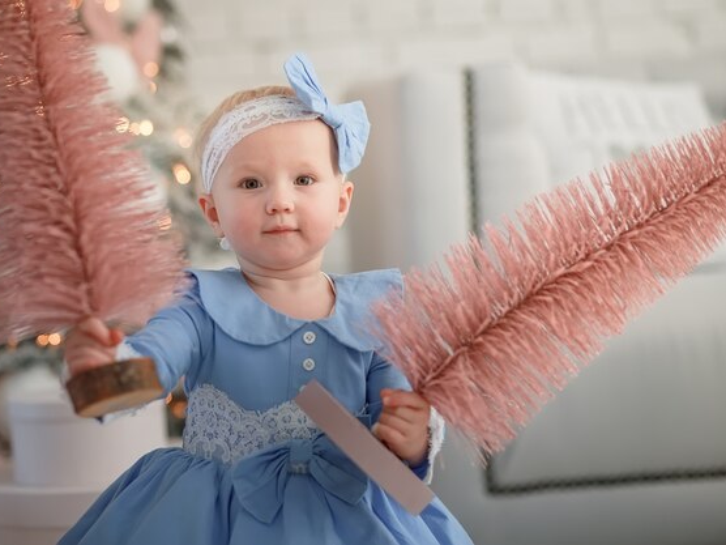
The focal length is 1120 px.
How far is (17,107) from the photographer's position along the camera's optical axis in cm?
66

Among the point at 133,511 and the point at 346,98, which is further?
the point at 346,98

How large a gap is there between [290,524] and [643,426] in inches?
35.3

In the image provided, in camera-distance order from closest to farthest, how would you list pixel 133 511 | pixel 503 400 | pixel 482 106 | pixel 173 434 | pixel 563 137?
pixel 503 400, pixel 133 511, pixel 482 106, pixel 563 137, pixel 173 434

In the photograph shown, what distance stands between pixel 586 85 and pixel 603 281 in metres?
1.47

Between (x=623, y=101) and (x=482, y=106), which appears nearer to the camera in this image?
(x=482, y=106)

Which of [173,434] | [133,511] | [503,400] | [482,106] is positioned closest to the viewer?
[503,400]

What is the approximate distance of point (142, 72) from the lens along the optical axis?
8.79 ft

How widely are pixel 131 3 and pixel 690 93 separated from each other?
51.2 inches

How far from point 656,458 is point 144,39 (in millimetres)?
1640

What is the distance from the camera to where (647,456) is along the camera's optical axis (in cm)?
163

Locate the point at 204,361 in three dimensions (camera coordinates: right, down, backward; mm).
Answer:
(-135, 75, -947)

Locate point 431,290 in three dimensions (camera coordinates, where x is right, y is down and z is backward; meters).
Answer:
(0.05, 0.01, -0.77)

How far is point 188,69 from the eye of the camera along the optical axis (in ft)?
10.4

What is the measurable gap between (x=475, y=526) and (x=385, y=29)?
6.25 ft

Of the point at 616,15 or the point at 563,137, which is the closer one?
the point at 563,137

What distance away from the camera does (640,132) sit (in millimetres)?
2112

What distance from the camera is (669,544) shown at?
5.47 ft

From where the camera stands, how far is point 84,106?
2.19 feet

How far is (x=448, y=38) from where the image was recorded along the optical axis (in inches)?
127

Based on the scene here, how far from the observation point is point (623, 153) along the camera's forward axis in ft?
6.75

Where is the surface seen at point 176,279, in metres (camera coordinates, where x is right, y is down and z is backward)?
(-0.12, 0.00, -0.70)

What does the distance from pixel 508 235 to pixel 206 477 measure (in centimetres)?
32
